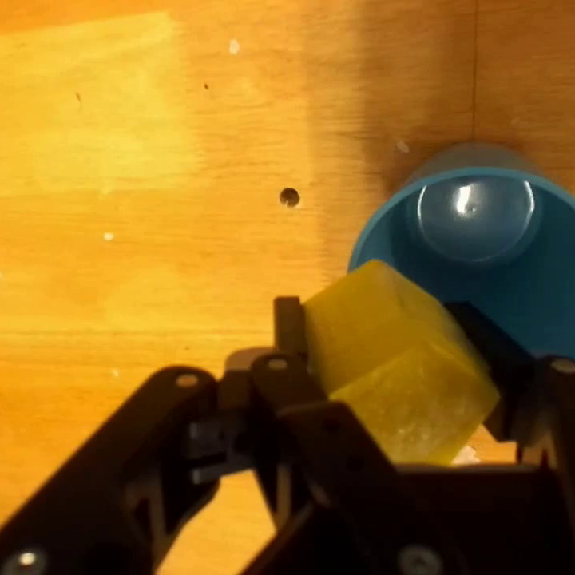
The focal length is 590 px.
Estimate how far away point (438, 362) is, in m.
0.128
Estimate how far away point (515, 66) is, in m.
0.226
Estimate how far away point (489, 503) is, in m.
0.088
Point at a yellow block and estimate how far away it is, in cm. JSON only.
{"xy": [398, 364], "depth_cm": 12.7}
